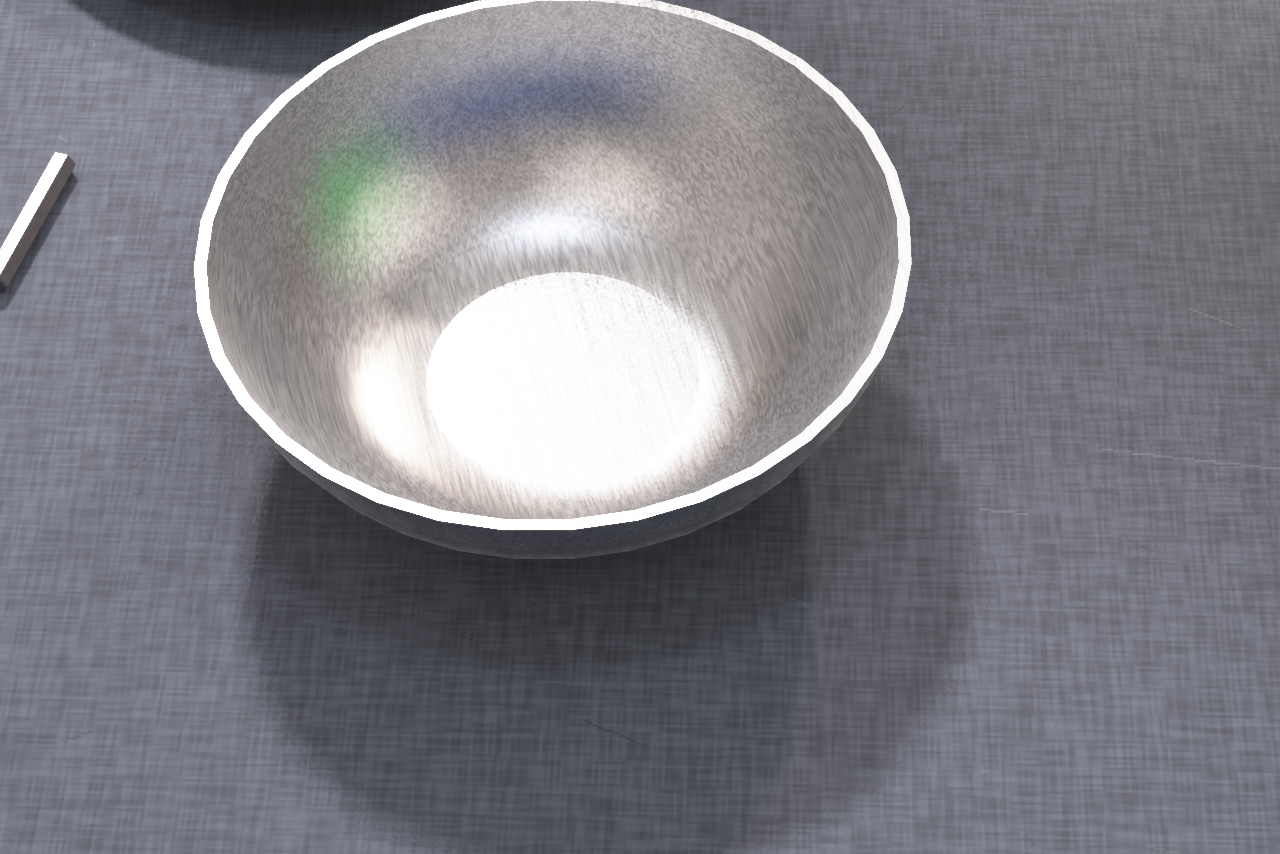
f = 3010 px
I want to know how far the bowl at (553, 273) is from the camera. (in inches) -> 30.8
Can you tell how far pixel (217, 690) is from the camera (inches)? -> 28.0
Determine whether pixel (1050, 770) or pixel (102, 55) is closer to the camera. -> pixel (1050, 770)
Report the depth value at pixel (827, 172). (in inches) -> 29.8
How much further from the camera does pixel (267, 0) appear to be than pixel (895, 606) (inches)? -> 5.3
